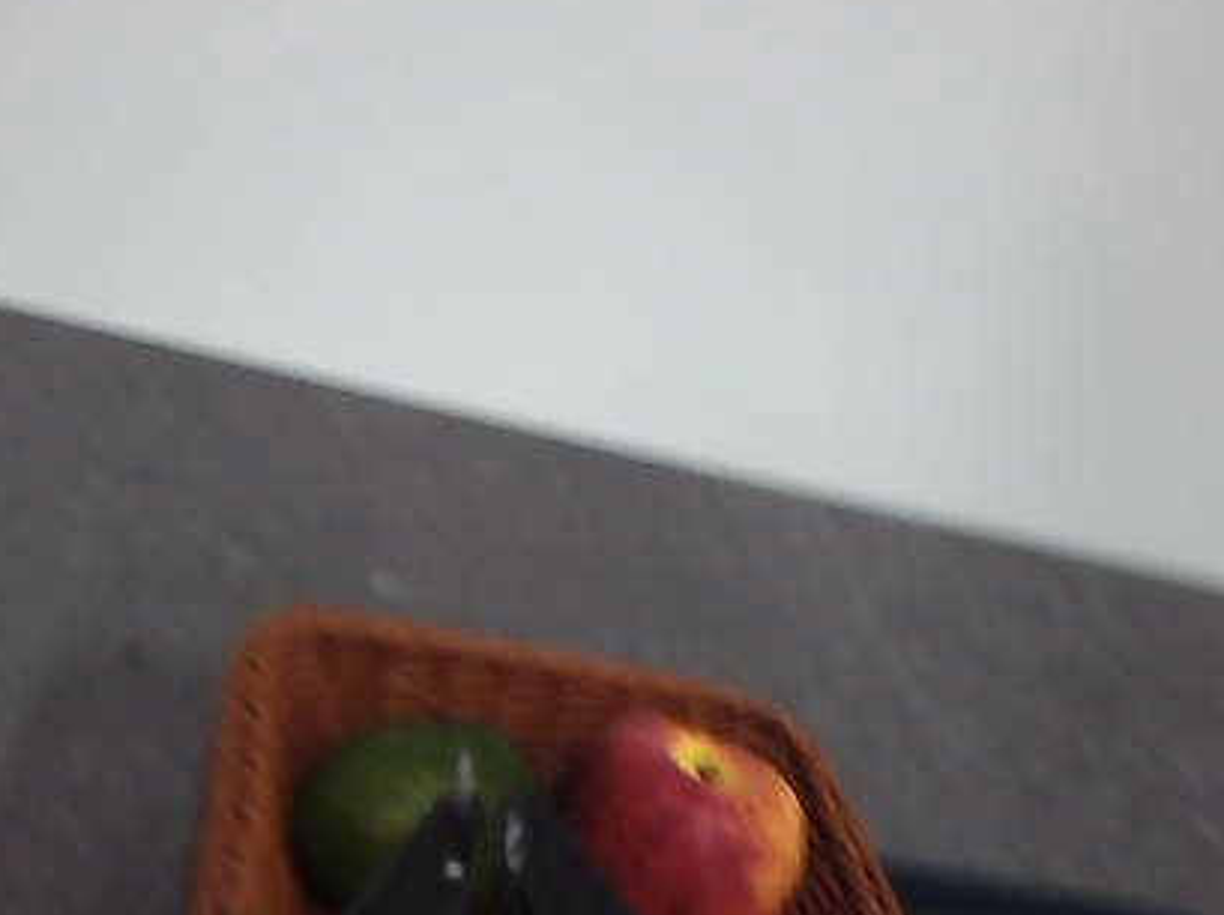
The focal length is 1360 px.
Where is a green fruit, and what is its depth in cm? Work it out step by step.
Position in the image: (357, 805)
Edges: (293, 856), (493, 730)
Apparent size = √((493 − 293)² + (856 − 730)²) = 236 px
Real size ≈ 6.8 cm
Distance from the camera = focal length × real size / apparent size = 1360 × 6.8 / 236 = 39.2 cm
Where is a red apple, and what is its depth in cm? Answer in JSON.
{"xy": [689, 820], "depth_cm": 37.7}
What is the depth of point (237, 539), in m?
0.582
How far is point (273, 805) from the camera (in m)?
0.375
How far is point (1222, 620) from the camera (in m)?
0.840
